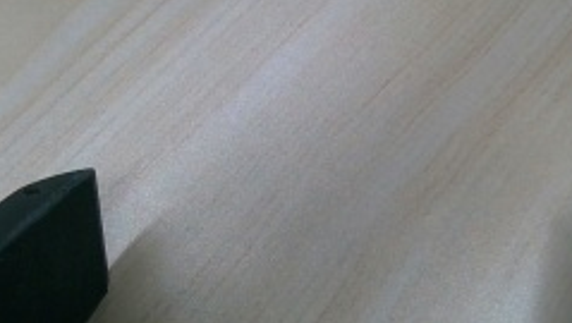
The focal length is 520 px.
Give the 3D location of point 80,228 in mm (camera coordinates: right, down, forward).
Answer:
(-31, 10, 79)

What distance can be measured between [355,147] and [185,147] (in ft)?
0.119

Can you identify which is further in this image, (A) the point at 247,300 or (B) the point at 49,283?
(A) the point at 247,300

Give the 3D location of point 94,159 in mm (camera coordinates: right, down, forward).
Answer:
(-40, -1, 112)

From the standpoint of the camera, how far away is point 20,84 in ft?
0.395

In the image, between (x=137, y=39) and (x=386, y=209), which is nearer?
(x=386, y=209)

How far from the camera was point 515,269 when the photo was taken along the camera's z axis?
0.099 meters

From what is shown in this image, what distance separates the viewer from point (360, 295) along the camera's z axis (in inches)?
3.85

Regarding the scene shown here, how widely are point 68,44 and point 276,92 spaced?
5.2 cm

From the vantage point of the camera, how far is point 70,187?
0.077 m

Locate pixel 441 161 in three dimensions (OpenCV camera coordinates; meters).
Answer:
(0.033, 0.000, 0.109)

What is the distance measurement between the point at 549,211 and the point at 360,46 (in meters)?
0.055

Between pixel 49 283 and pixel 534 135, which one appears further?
pixel 534 135

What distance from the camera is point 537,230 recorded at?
0.334ft

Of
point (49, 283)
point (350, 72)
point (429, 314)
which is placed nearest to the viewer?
point (49, 283)

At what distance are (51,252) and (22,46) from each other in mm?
74

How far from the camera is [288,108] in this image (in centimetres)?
11.5

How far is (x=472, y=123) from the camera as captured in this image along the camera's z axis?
0.112 metres

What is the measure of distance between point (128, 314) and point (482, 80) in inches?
3.54

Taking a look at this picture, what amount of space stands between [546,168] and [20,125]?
0.374 feet

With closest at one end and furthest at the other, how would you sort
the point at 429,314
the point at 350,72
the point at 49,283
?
the point at 49,283, the point at 429,314, the point at 350,72

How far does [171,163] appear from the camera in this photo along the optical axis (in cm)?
11.1

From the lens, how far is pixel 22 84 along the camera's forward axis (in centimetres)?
12.1
